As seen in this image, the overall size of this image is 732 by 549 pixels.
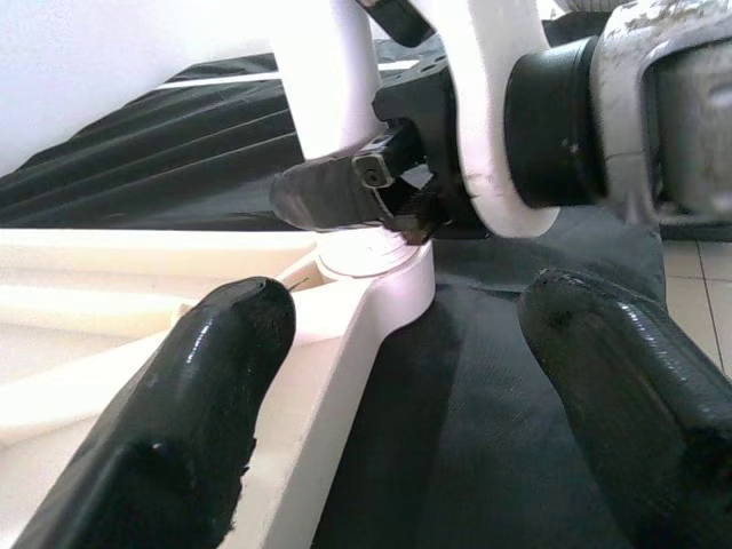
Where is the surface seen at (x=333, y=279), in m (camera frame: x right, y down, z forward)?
(-0.018, 0.002, 0.234)

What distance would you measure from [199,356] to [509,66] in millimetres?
102

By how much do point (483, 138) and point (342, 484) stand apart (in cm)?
14.3

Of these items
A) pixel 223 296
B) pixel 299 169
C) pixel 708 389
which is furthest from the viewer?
pixel 299 169

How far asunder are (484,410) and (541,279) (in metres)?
0.120

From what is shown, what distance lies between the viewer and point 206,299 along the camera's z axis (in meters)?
0.084

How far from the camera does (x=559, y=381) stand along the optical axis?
85 millimetres

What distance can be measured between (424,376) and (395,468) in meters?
0.047

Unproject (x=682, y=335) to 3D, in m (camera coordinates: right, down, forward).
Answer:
(0.046, 0.009, 0.067)

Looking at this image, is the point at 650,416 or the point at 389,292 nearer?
the point at 650,416

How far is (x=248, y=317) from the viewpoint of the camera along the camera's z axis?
0.081 meters

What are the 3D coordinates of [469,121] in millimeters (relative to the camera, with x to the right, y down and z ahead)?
(26, -39, 119)

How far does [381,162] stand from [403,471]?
0.413ft

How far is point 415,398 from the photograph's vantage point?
0.213 meters

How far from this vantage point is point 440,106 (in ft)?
0.411

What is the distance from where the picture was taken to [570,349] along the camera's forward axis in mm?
81

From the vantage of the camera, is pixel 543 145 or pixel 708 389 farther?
pixel 543 145

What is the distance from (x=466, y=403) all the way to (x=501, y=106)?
0.435 ft

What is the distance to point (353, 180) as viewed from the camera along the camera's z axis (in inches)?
5.70

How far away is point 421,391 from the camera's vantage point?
21.5cm

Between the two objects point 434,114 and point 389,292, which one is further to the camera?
point 389,292

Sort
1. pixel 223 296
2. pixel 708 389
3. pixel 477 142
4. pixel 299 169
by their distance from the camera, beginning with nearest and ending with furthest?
1. pixel 708 389
2. pixel 223 296
3. pixel 477 142
4. pixel 299 169

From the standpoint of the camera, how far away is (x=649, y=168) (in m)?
0.104
